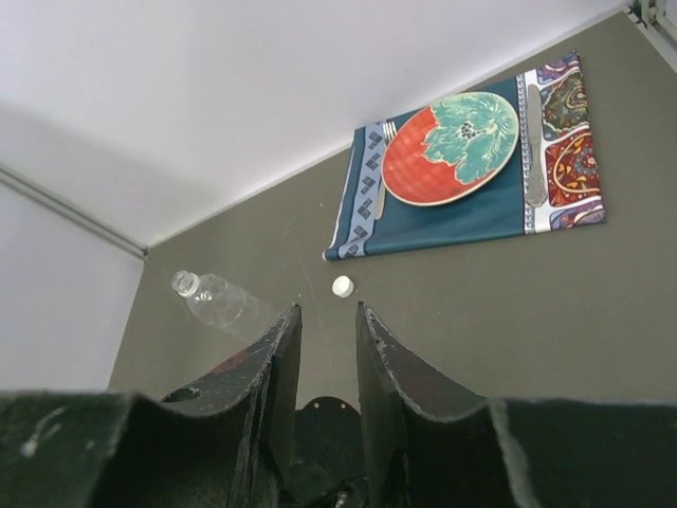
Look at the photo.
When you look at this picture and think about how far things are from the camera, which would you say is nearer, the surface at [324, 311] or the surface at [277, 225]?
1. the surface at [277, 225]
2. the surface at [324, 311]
2
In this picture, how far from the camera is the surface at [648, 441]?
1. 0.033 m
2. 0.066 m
1
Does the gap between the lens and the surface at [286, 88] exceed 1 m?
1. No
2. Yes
1
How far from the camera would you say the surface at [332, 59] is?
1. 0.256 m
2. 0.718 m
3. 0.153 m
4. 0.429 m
2
